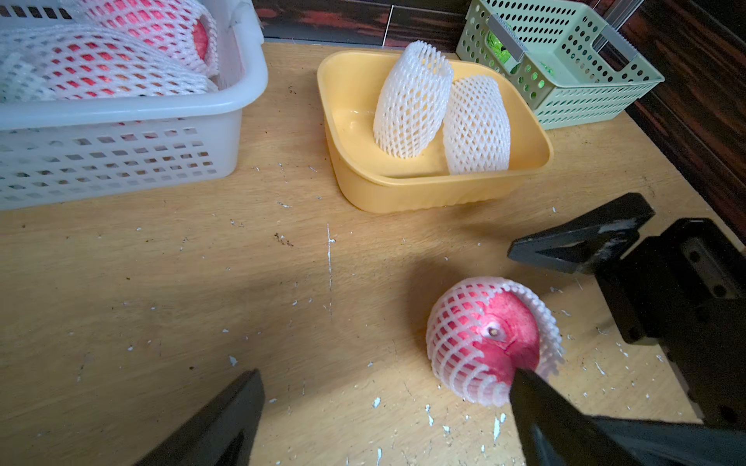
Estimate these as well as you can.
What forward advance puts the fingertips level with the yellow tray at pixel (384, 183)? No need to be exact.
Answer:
14 centimeters.
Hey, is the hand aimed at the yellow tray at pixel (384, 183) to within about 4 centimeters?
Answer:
Yep.
